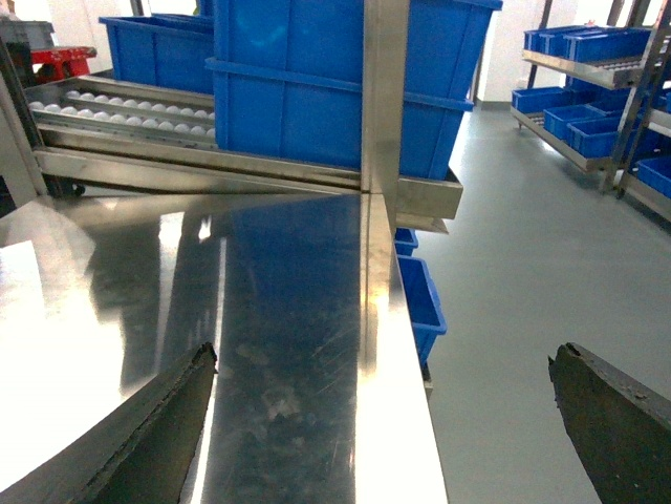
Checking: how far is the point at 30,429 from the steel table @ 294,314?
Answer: That's roughly 23.7 cm.
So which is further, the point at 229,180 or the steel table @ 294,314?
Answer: It would be the point at 229,180.
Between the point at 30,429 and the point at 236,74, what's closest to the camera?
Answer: Should be the point at 30,429.
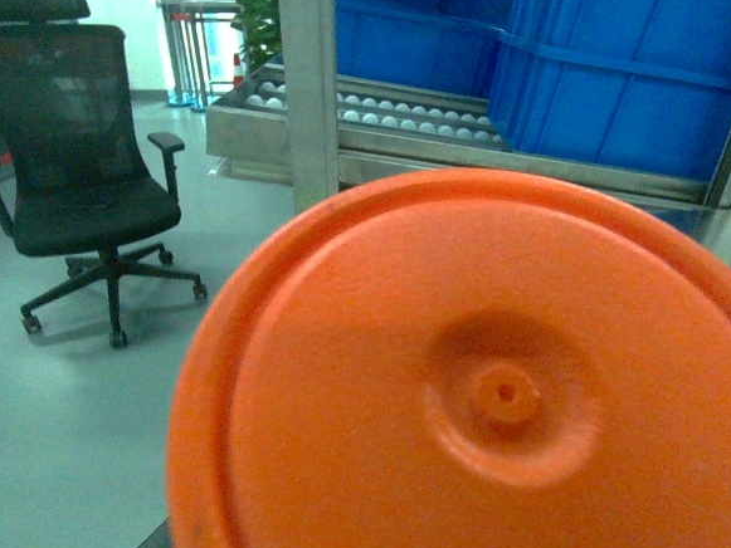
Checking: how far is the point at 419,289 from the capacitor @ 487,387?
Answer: That's roughly 1.9 cm.
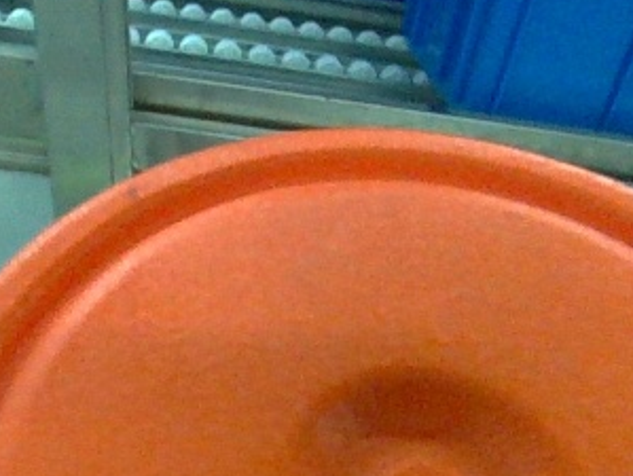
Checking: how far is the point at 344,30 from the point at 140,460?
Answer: That's roughly 105.7 cm.
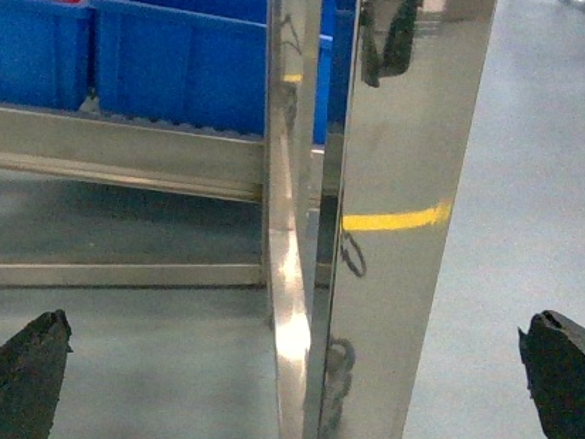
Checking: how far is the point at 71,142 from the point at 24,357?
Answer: That's roughly 79.2 cm.
